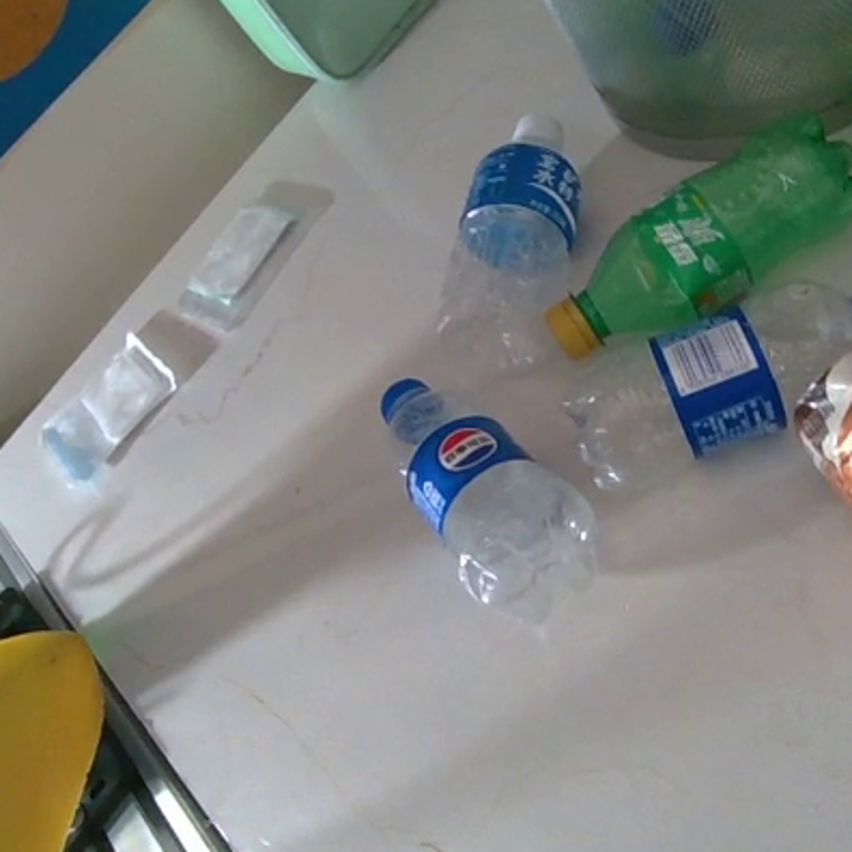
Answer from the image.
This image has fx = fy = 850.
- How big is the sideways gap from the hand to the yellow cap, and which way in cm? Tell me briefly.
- The left/right gap between the gripper fingers and the yellow cap measures 3.9cm right.
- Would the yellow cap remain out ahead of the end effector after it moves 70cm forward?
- no
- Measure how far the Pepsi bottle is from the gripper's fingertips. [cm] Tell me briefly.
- The Pepsi bottle is located 25.9cm from the end effector's fingertips.
